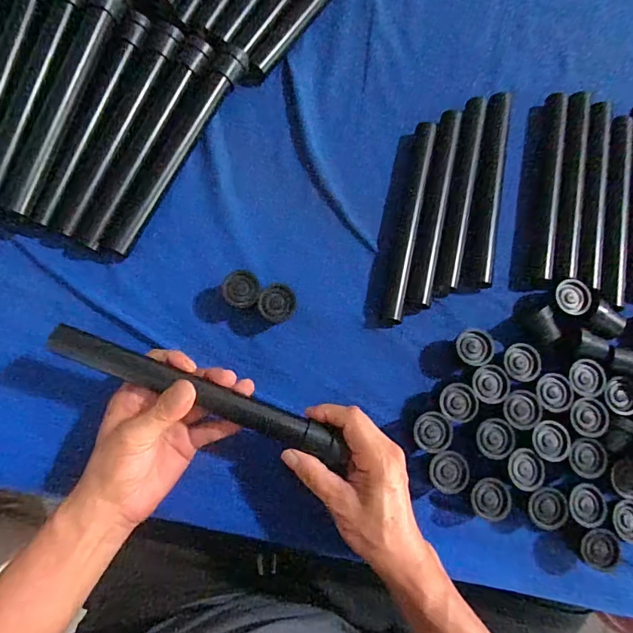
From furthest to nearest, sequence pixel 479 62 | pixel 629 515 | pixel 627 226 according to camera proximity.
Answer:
pixel 479 62
pixel 627 226
pixel 629 515

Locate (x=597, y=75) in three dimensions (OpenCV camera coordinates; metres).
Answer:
(0.320, -0.274, 0.490)

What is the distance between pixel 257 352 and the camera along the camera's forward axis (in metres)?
0.421

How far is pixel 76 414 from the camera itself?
15.54 inches

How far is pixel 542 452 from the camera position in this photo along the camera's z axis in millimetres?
386

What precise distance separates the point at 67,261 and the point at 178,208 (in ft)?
0.384

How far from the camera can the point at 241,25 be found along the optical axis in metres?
0.473

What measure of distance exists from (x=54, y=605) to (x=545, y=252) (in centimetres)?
51.8

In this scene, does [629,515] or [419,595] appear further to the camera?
[629,515]

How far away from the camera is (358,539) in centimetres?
33.0

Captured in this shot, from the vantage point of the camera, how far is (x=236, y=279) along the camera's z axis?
15.58 inches

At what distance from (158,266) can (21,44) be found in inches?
9.52

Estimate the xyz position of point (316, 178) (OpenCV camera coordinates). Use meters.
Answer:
(0.000, -0.147, 0.460)

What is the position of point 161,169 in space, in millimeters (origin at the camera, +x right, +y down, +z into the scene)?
(-155, -148, 433)

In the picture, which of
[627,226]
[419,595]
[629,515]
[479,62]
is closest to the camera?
[419,595]

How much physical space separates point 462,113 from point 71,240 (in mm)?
423

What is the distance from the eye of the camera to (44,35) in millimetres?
413

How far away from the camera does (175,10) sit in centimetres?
45.7

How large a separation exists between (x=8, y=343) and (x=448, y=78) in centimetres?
54.1

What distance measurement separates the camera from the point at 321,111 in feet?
1.566

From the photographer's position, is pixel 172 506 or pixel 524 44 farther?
pixel 524 44

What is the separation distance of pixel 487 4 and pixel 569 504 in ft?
1.818

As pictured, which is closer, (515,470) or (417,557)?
(417,557)
